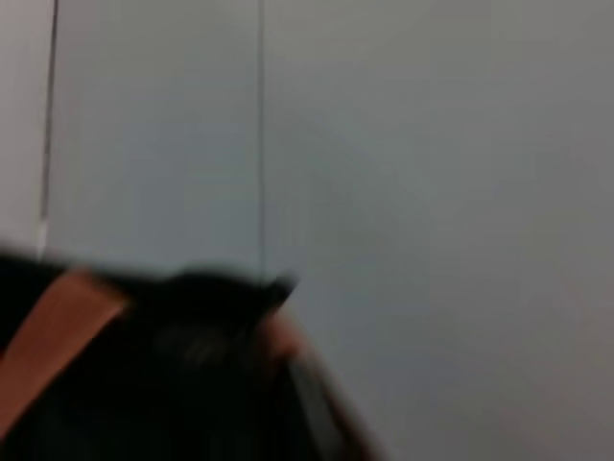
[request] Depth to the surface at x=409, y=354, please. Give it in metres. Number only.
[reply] 0.448
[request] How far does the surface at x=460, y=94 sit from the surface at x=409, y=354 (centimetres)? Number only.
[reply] 20.6
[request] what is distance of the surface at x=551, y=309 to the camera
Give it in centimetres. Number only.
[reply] 40.0
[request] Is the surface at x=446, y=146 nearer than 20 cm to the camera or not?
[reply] Nope
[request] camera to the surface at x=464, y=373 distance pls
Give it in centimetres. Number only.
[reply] 42.3
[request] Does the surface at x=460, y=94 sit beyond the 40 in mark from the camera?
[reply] Nope
